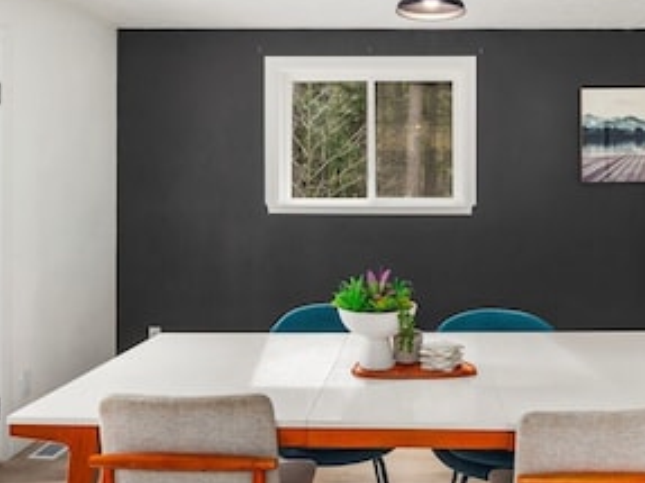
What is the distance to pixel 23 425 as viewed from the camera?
2.12m

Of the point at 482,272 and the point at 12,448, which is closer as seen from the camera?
the point at 12,448

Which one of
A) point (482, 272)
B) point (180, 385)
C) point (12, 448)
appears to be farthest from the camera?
point (482, 272)

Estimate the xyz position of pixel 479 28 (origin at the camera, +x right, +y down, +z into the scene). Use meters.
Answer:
(0.96, -1.30, 4.76)

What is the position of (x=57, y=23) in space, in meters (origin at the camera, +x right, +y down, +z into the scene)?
(-1.38, -1.15, 4.39)

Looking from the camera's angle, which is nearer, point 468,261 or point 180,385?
point 180,385

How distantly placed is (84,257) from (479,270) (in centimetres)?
233

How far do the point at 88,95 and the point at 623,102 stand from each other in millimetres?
3168

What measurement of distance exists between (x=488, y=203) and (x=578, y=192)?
56 centimetres

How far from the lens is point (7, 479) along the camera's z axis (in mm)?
3777

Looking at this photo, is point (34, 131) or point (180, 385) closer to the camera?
point (180, 385)

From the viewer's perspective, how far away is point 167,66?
5.07 m

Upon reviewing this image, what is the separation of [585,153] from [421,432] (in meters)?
3.27

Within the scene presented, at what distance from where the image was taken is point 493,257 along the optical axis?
488 cm

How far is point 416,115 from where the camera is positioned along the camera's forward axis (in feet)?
16.3

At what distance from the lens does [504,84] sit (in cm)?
480

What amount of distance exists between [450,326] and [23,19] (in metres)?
2.56

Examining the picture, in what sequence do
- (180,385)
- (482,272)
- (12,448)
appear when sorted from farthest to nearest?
(482,272)
(12,448)
(180,385)

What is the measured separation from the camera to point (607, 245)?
479 centimetres

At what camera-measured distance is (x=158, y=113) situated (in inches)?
200

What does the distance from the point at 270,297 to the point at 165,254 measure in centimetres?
71

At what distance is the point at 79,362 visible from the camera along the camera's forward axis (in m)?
4.68

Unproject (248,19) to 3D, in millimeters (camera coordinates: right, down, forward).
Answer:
(-418, -1295, 4710)
